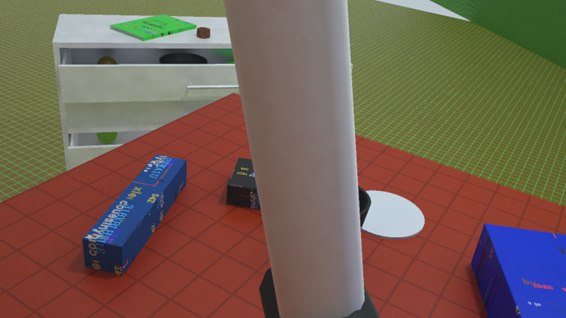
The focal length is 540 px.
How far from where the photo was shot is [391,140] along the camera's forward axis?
254.8 centimetres

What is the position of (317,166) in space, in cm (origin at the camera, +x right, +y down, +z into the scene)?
(1.6, 0.3, 25.4)

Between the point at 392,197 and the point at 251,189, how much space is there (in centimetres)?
20.0

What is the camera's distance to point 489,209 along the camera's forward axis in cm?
74.9

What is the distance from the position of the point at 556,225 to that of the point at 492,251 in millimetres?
212

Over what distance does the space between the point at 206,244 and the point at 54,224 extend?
17.9 cm

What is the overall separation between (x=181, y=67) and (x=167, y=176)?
0.837m

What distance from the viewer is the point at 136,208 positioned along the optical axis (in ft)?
1.987

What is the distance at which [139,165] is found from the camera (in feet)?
2.490

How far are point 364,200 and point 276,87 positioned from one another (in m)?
0.386

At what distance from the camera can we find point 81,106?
1.492 m

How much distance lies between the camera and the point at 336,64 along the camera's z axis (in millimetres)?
235

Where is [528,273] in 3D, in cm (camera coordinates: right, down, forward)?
(24.3, 11.4, 54.2)

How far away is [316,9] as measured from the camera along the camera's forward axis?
0.712 feet

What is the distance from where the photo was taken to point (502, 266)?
547 millimetres

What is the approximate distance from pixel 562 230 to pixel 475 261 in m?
0.180

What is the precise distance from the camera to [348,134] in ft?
0.849

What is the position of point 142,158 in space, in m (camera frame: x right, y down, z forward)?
(-0.201, -0.001, 0.777)
